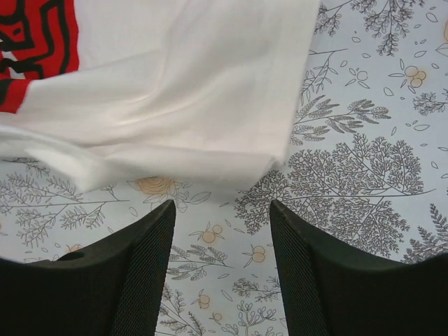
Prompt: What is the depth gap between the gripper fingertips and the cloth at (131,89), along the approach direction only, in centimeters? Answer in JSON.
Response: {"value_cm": 12.7}

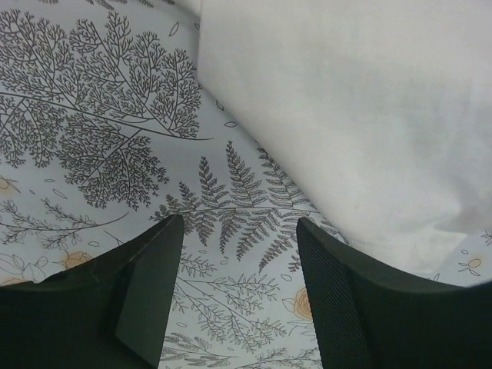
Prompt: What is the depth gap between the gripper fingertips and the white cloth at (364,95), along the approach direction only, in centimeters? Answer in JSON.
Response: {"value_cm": 5.9}

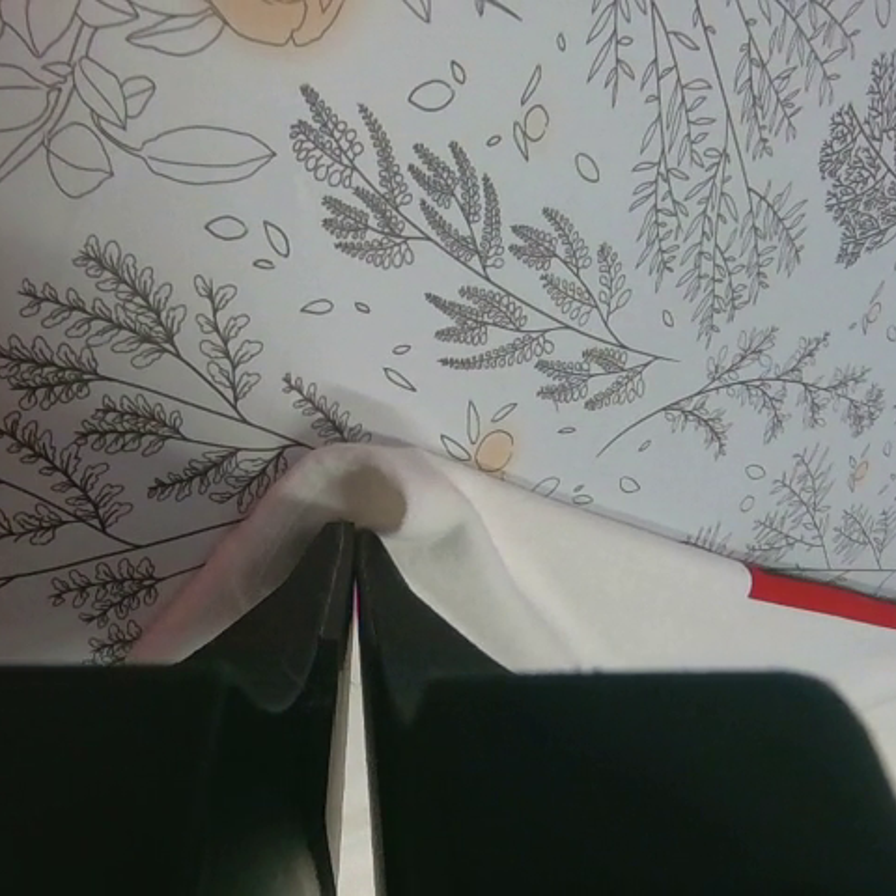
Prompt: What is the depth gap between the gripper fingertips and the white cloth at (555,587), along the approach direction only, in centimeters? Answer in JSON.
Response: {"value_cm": 1.4}

